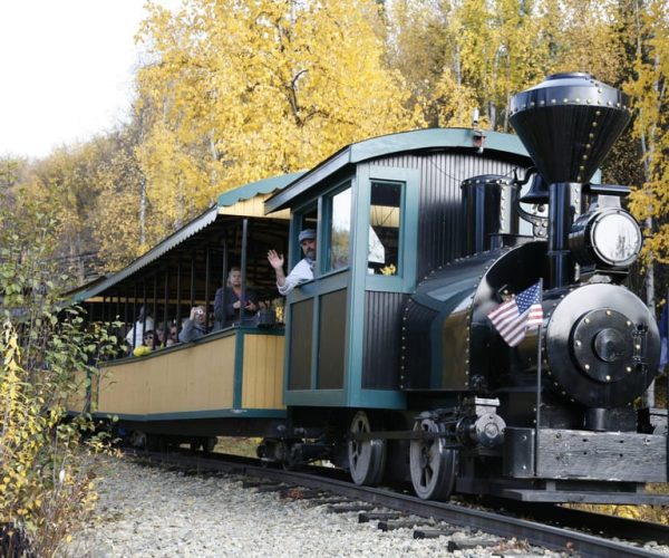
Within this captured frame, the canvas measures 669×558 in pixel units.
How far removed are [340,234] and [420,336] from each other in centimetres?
136

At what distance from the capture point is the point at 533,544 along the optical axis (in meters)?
6.24

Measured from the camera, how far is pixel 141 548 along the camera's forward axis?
6.38m

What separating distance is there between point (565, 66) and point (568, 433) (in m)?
20.9

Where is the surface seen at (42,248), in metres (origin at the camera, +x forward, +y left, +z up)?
(6.92, 1.91, 0.20)

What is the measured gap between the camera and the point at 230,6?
18.2 m

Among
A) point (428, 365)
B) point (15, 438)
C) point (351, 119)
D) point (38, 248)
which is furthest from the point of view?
point (351, 119)

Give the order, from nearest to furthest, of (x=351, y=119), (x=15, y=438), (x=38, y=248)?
(x=15, y=438) → (x=38, y=248) → (x=351, y=119)

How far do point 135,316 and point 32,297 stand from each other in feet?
36.2

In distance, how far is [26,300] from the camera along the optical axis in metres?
6.85

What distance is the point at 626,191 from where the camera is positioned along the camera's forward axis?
768cm

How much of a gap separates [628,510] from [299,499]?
164 inches

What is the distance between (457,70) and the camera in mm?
32094

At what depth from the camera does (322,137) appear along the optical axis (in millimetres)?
17406

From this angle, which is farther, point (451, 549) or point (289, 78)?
point (289, 78)

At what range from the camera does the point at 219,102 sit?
682 inches

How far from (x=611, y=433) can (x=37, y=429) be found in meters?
3.67

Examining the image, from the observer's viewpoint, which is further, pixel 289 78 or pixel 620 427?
pixel 289 78

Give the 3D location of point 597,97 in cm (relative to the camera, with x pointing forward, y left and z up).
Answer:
(756, -188, 129)

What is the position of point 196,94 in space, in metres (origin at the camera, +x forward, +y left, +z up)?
(18.39, 2.39, 3.21)

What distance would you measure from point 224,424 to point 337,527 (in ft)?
17.0

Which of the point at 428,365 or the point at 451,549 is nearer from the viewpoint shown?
the point at 451,549

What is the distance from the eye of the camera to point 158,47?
18.6m
